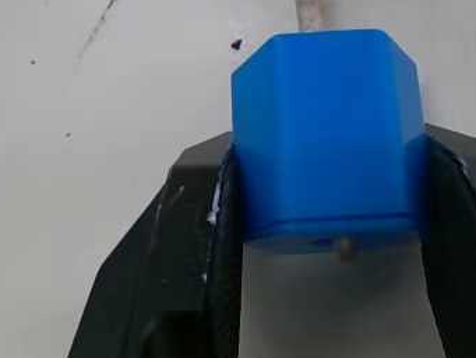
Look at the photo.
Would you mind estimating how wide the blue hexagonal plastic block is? 3.0 cm
